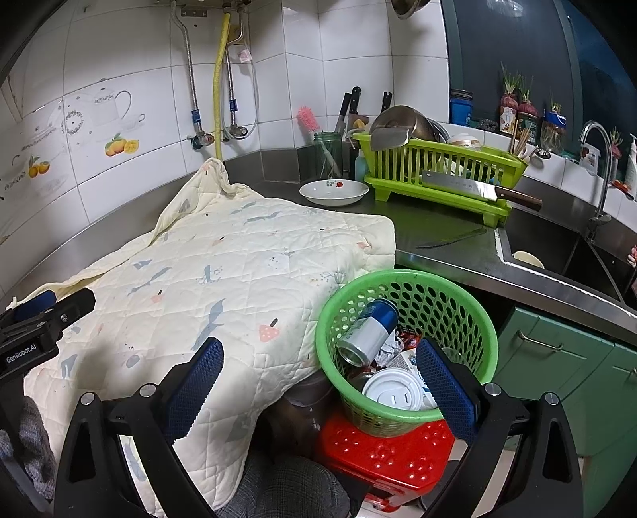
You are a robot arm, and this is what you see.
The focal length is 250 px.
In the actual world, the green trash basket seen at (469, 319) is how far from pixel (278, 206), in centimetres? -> roughly 49.5 cm
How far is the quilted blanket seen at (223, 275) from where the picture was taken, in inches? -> roughly 14.9 in
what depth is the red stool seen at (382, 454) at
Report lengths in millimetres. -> roughly 369 mm
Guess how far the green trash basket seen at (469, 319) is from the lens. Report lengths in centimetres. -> roughly 34.3 cm
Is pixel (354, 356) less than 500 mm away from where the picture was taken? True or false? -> true
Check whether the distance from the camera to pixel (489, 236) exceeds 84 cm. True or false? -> false
